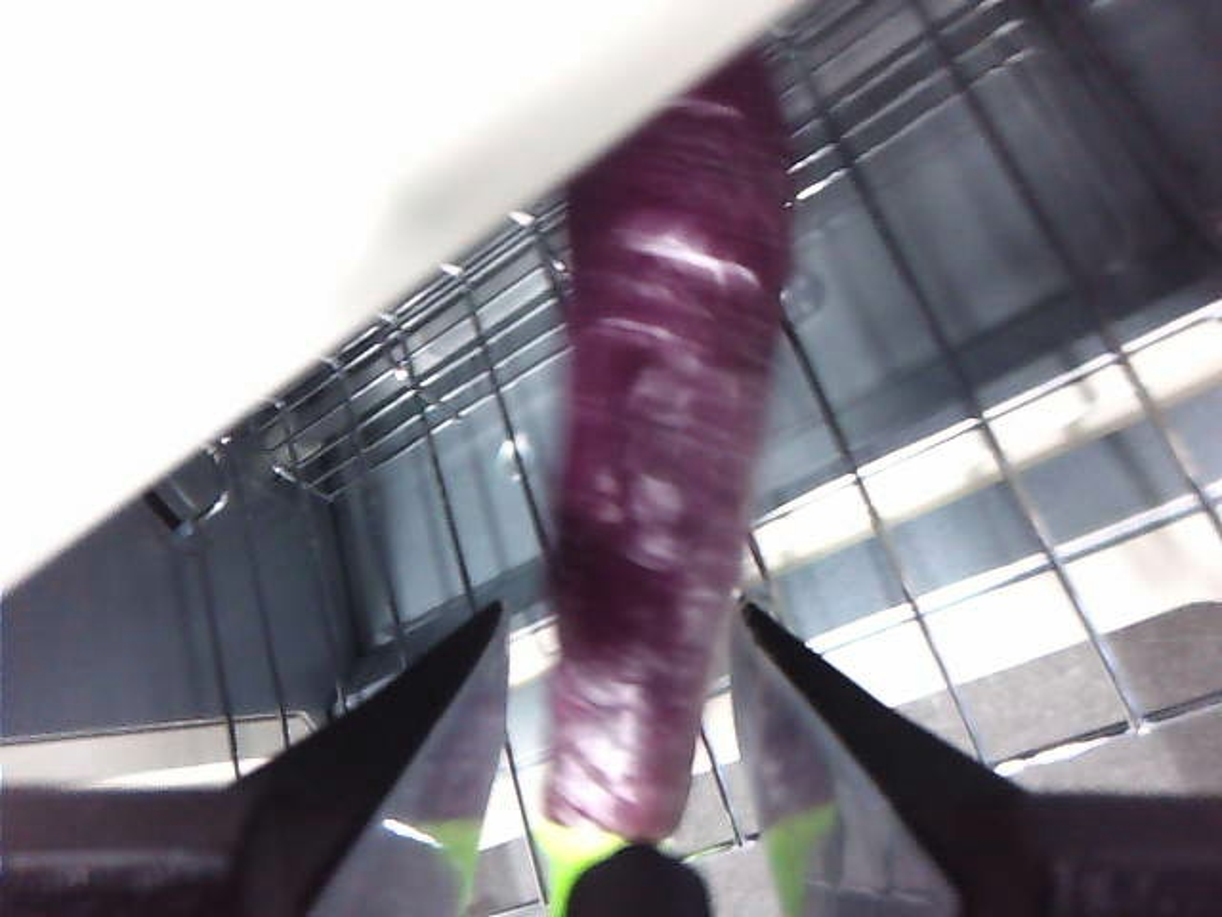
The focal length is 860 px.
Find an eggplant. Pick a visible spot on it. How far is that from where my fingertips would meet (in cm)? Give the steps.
Where the fingertips would meet: at (625, 622), depth ≈ 13.4 cm
Eggplant: at (671, 478), depth ≈ 13.4 cm
Ahead = object depth - fingertip depth = 13.4 - 13.4 = 0.0 cm
Right of the fingertips ≈ 0.7 cm
Down from the fingertips ≈ -2.2 cm
Total distance = √(ahead² + right² + down²) = √(0.0² + 0.7² + (-2.2)²) = 2.3 cm
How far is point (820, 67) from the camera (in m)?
0.220
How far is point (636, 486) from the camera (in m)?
0.135
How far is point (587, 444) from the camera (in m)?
0.138
